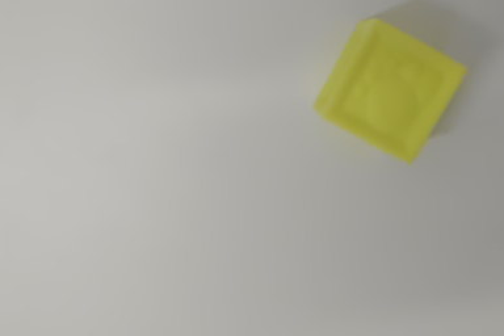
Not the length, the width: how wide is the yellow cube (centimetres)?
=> 5.9 centimetres
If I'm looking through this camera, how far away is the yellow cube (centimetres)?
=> 33.5 centimetres
